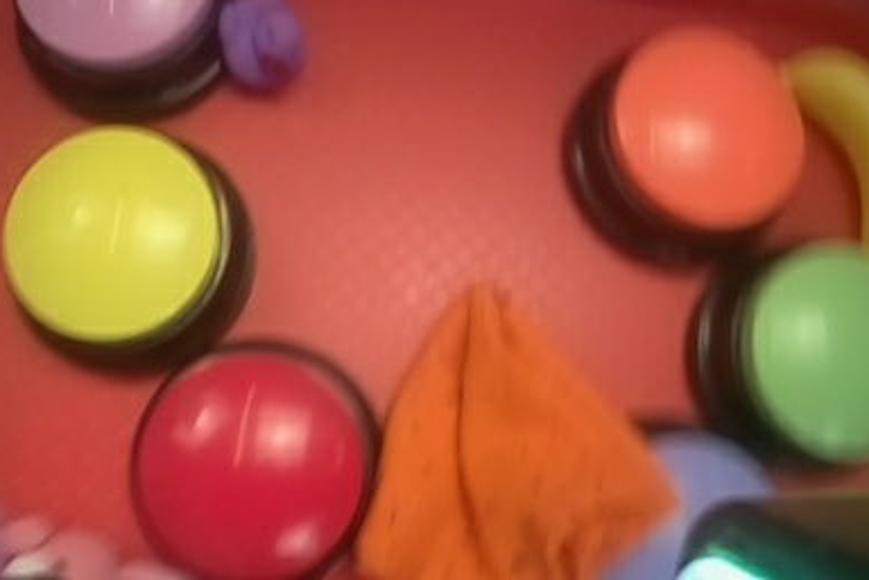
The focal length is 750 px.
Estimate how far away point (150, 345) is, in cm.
25.0
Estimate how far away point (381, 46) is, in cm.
29.1
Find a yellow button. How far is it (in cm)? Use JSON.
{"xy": [114, 236], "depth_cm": 23.9}
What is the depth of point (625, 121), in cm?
25.8
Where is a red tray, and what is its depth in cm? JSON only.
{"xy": [401, 184], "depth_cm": 28.2}
